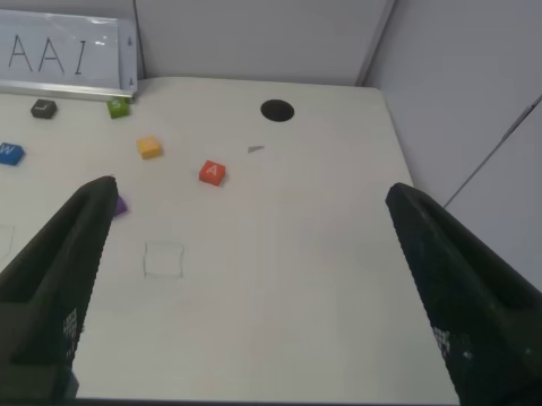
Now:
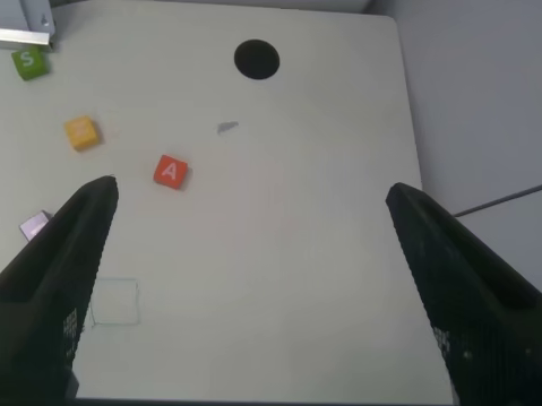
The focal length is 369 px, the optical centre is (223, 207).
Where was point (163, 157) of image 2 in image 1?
[207, 161]
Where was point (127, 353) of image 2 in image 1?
[170, 297]
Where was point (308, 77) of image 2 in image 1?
[316, 121]
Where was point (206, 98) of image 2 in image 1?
[240, 132]
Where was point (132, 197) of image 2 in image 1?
[182, 189]
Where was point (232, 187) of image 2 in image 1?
[260, 186]
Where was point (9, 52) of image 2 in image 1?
[105, 102]
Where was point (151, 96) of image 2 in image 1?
[200, 129]
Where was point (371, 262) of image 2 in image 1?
[379, 243]
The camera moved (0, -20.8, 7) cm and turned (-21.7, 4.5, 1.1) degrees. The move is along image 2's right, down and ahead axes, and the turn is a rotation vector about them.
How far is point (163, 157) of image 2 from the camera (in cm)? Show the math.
In image 1: (207, 161)
Lens distortion: small
Corrected for the turn = (207, 161) rotated by (21.7, -4.5, -1.1) degrees = (171, 4)
Disparity in y = 4 − 157 = -153 px
Pixels from centre = 4 − 207 = -203 px
Depth = (focal length × move down − pixels from centre × move ahead) / disparity = (369 × (-20.8) − (-203) × 7) / (-153) = (-7675.2 − (-1421)) / (-153) = -6254.2 / (-153) = 40.9 cm
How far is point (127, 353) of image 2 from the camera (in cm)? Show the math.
In image 1: (170, 297)
Lens distortion: small
Corrected for the turn = (170, 297) rotated by (21.7, -4.5, -1.1) degrees = (141, 157)
Disparity in y = 157 − 353 = -196 px
Pixels from centre = 157 − 207 = -50 px
Depth = (focal length × move down − pixels from centre × move ahead) / disparity = (369 × (-20.8) − (-50) × 7) / (-196) = (-7675.2 − (-350)) / (-196) = -7325.2 / (-196) = 37.4 cm
